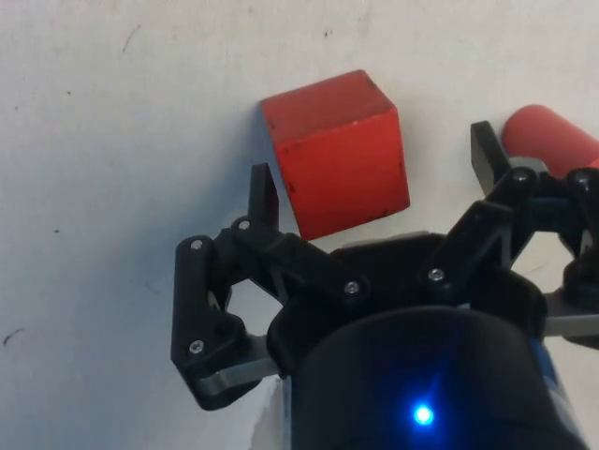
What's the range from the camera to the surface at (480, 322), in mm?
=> Roughly 118 millimetres.
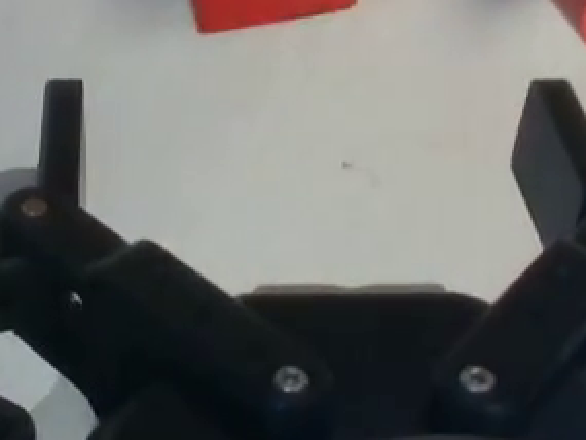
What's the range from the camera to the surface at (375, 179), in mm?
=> Roughly 491 millimetres.
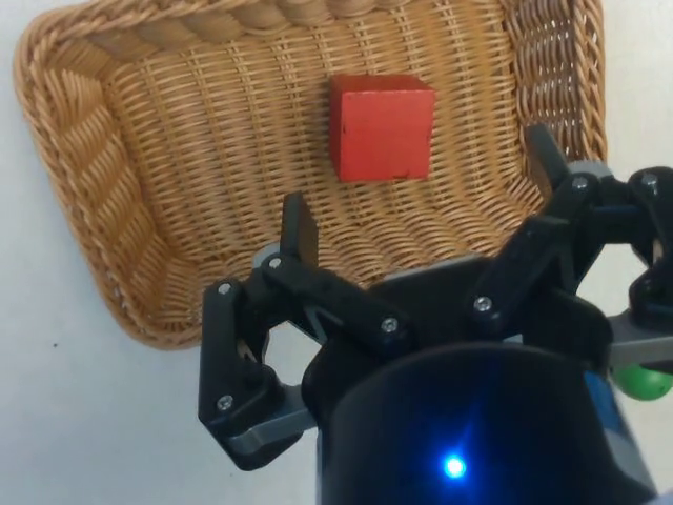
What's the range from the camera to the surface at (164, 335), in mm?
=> Roughly 385 millimetres.
